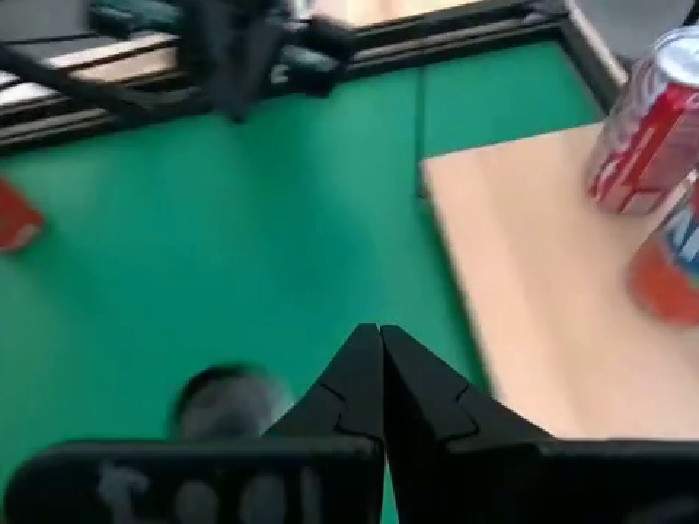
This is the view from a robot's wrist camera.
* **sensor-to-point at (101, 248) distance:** 47 centimetres
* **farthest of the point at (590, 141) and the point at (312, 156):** The point at (312, 156)
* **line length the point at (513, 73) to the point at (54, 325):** 54 centimetres
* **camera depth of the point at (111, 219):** 49 centimetres
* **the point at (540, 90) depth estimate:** 52 centimetres
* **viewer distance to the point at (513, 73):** 54 centimetres
